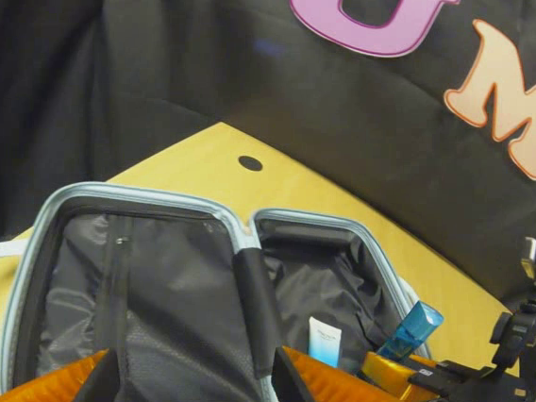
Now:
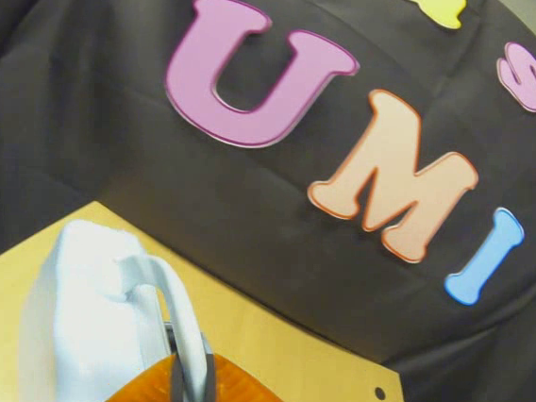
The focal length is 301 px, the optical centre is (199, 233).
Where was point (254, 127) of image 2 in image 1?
[386, 40]
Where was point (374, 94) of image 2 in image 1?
[476, 23]
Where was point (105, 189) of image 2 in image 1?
[230, 109]
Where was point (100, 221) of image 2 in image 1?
[227, 138]
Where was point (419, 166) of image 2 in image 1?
[526, 86]
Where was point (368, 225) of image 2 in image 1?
[496, 135]
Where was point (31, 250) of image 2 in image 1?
[175, 161]
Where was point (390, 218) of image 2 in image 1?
[512, 131]
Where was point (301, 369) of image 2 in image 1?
[441, 288]
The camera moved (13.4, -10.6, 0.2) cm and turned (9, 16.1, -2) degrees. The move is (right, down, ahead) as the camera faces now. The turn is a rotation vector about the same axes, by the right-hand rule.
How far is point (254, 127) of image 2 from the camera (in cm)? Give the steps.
Same point in image 1: (386, 40)
Lens distortion: too large to triangulate
Depth by eye ≈ 50.8 cm
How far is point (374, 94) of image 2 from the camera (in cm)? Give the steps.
Same point in image 1: (476, 23)
Lens distortion: too large to triangulate
Depth by eye ≈ 41.8 cm
